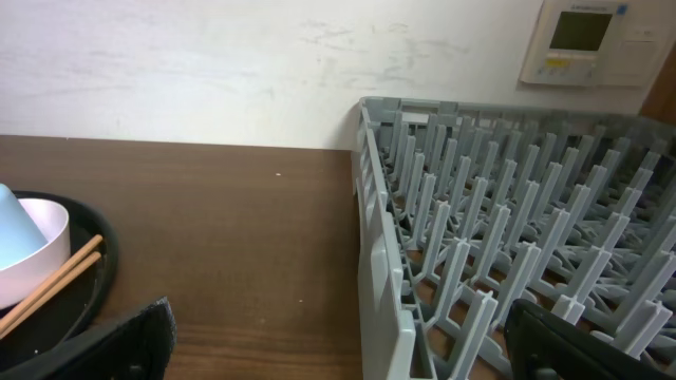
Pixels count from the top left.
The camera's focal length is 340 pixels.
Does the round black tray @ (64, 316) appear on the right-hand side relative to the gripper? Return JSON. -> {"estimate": false}
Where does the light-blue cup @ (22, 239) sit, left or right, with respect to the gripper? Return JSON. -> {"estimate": "left"}
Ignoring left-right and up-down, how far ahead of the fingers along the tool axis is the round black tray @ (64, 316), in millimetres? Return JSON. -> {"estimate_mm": 139}
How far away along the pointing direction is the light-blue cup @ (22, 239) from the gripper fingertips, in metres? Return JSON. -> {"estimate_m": 0.174}
